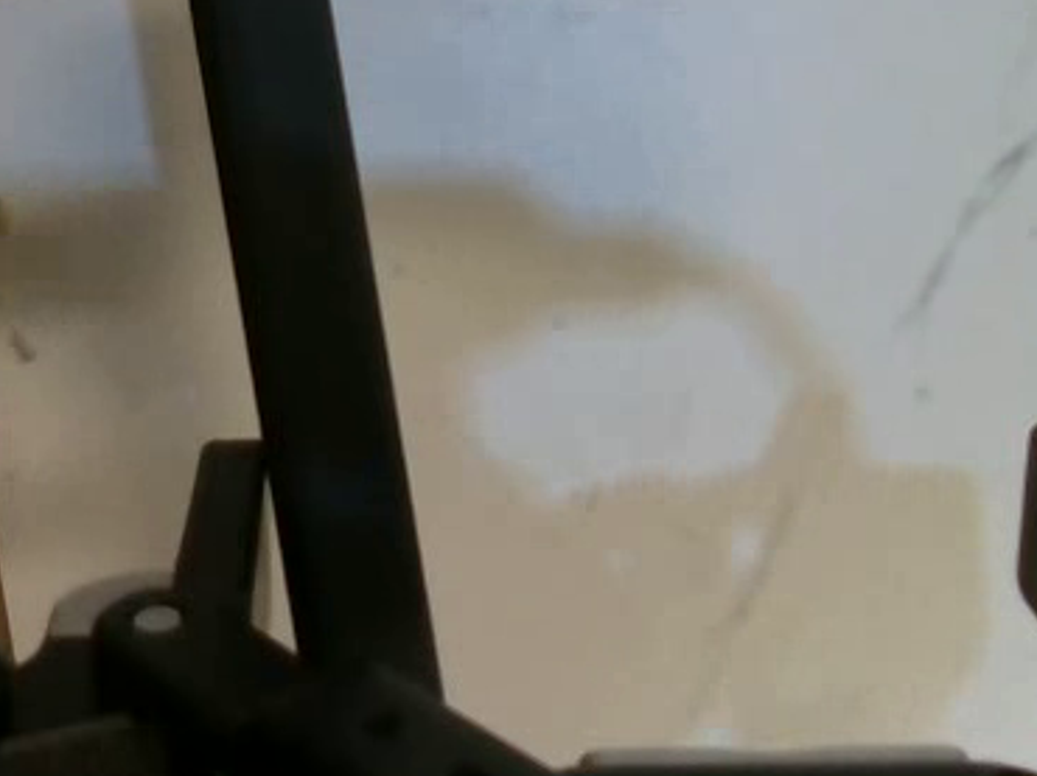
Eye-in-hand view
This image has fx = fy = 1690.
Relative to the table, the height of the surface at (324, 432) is 0.080 metres.
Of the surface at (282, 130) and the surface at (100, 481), the surface at (100, 481) is lower.
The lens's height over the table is 0.251 metres.
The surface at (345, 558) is 0.079 metres above the table.
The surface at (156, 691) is 0.130 metres above the table.
